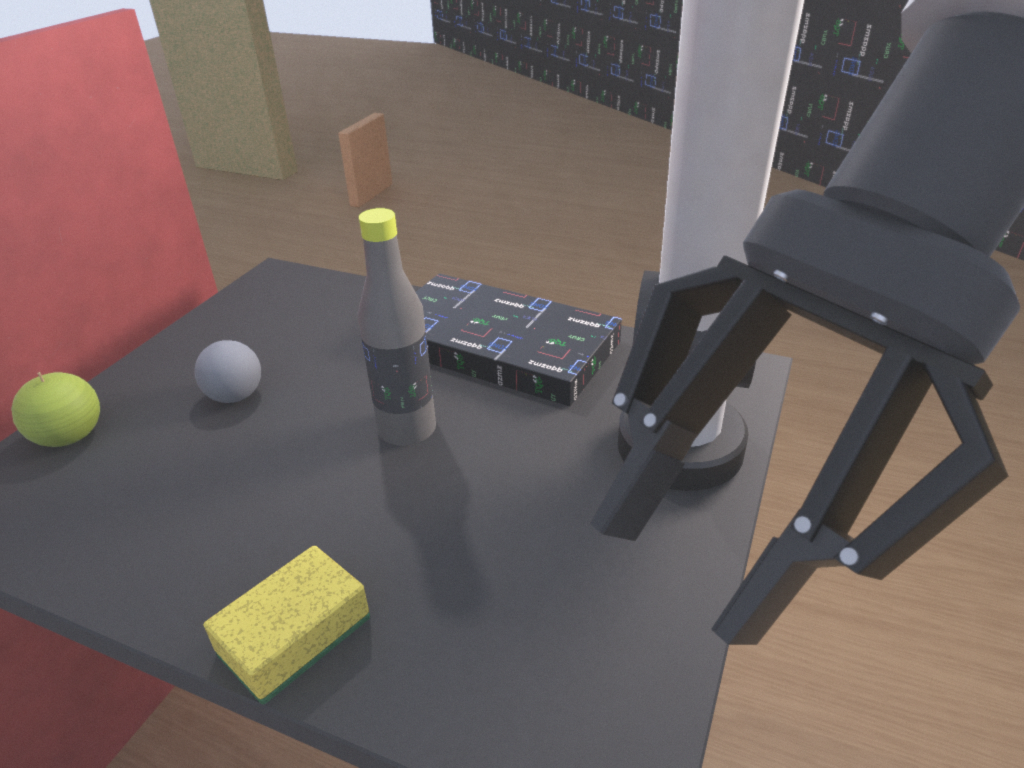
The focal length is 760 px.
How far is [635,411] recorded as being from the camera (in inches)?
10.53

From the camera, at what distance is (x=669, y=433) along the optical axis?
0.857ft

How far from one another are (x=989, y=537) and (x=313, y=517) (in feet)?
4.71

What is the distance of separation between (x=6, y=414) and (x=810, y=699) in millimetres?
1258

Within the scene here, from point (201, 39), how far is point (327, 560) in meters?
3.02

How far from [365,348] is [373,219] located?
125 mm

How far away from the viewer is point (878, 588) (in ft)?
4.70

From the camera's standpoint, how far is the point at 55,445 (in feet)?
2.45

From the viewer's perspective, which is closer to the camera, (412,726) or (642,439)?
(642,439)

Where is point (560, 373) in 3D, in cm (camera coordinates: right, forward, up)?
(5.1, 78.7, 1.1)

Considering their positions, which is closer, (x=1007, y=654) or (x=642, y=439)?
(x=642, y=439)

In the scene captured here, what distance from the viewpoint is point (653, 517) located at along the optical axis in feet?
2.18

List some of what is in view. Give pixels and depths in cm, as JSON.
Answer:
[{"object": "bottle", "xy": [394, 337], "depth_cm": 67.8}, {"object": "box", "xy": [515, 338], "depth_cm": 84.3}]

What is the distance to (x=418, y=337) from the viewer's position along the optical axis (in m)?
0.69

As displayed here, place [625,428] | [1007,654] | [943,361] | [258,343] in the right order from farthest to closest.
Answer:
[1007,654] > [258,343] > [625,428] > [943,361]

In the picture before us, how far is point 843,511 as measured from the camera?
22.5 centimetres

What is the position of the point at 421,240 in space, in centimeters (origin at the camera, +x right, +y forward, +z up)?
(-32.4, 270.5, 51.4)

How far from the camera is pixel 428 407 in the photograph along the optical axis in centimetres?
74.5
